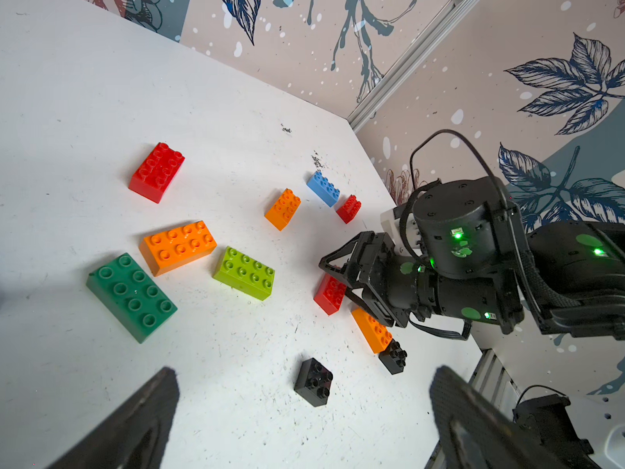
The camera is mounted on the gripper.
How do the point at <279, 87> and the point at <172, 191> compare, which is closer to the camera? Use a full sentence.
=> Between the point at <279, 87> and the point at <172, 191>, the one that comes first in depth is the point at <172, 191>.
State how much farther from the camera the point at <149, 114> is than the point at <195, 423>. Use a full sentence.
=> The range offset of the point at <149, 114> beyond the point at <195, 423> is 121mm.
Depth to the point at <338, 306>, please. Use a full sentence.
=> By my estimate, the point at <338, 306> is 362mm from the camera.
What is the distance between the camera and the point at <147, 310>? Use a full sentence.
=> The distance between the lens and the point at <147, 310> is 209mm.
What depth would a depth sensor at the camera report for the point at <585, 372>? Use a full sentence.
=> From the viewpoint of this photo, the point at <585, 372> is 571mm away.
